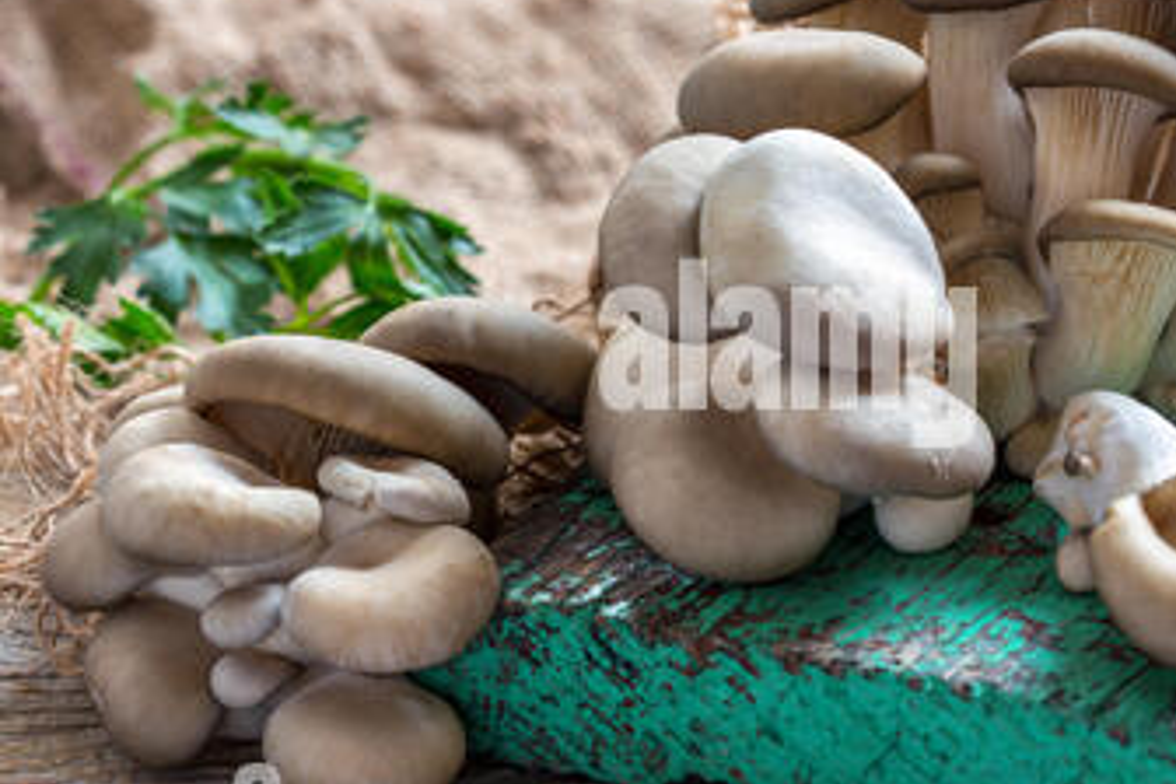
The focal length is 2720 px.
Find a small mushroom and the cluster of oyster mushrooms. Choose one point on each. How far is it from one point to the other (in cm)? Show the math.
Small mushroom: pixel (348, 400), depth ≈ 50.0 cm
Cluster of oyster mushrooms: pixel (1009, 194), depth ≈ 56.3 cm
Difference across the image ≈ 13.4 cm
Depth difference = 56.3 − 50.0 = 6.3 cm
Total distance = √(difference across the image² + depth difference²) = √(13.4² + 6.3²) = 14.8 cm
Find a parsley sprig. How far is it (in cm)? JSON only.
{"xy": [243, 229], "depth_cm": 68.1}
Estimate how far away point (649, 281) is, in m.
0.496
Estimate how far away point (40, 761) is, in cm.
52.7
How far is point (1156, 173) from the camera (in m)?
0.562
